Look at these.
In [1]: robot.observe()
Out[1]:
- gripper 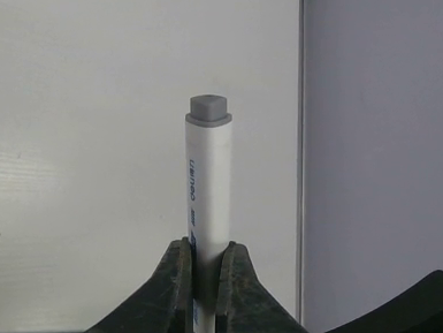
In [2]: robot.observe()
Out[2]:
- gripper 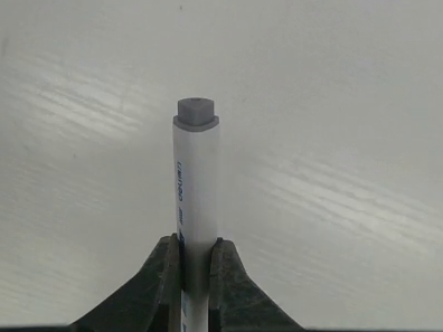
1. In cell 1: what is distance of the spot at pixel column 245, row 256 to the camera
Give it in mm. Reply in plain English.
Relative to the camera, the spot at pixel column 245, row 256 sits at a depth of 124 millimeters.
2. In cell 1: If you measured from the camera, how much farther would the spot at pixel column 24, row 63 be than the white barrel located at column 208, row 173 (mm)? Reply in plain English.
The range offset of the spot at pixel column 24, row 63 beyond the white barrel located at column 208, row 173 is 266 millimeters.
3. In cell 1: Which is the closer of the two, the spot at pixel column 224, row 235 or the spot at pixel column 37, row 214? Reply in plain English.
In the comparison between the spot at pixel column 224, row 235 and the spot at pixel column 37, row 214, the closer to the camera is the spot at pixel column 224, row 235.
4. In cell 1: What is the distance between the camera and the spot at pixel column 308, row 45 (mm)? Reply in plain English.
The camera sees the spot at pixel column 308, row 45 at a depth of 810 millimeters.
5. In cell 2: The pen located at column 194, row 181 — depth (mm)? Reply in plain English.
In camera coordinates, the pen located at column 194, row 181 has a depth of 122 millimeters.
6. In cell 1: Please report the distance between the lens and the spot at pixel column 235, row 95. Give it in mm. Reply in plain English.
The spot at pixel column 235, row 95 has a depth from the camera of 608 millimeters.
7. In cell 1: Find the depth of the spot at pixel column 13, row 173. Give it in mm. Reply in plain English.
The depth of the spot at pixel column 13, row 173 is 371 millimeters.
